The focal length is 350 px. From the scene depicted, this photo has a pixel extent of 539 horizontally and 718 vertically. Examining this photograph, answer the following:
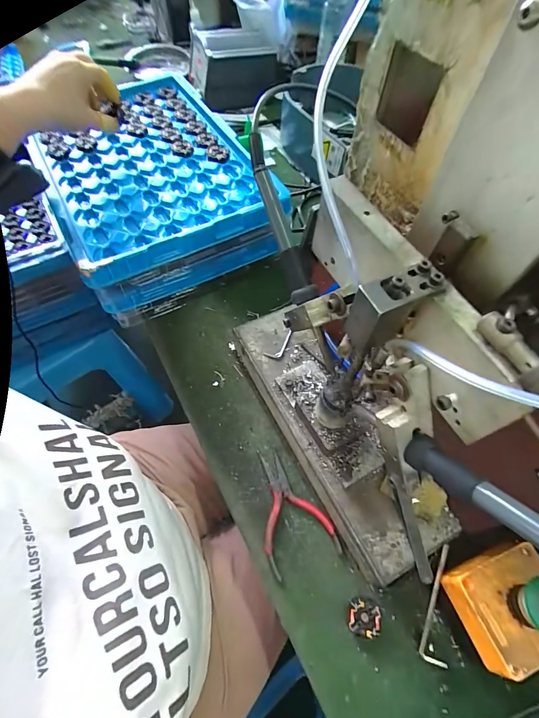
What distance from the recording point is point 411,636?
31.8cm

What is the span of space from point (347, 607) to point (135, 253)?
1.374 feet

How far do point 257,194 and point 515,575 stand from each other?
0.49 metres

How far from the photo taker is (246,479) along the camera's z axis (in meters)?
0.38

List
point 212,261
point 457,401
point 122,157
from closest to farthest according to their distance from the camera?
point 457,401
point 212,261
point 122,157

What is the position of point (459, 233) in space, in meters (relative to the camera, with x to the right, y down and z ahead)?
(0.099, -0.065, 0.182)

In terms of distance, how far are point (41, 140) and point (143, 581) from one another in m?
0.61

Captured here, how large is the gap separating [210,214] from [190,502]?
40.3 centimetres

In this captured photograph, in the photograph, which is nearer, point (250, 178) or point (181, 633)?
point (181, 633)

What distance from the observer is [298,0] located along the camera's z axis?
72.0cm

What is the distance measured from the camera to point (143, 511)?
31.3cm

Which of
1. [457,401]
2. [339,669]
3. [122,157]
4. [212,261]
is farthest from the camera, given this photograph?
[122,157]

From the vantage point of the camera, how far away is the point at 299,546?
1.156ft

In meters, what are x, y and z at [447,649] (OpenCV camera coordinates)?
(0.159, 0.260, 0.313)

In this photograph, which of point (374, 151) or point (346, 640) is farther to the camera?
point (346, 640)

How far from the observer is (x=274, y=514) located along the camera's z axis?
0.36 metres

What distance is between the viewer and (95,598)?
0.797 ft

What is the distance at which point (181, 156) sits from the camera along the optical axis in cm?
51.3

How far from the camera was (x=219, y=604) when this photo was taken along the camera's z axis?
1.504 feet

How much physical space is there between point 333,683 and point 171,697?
5.72 inches

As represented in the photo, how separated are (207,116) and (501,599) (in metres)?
0.69

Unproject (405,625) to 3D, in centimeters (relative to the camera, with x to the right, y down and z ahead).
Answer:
(12.5, 24.5, 32.2)

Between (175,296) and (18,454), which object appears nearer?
(18,454)
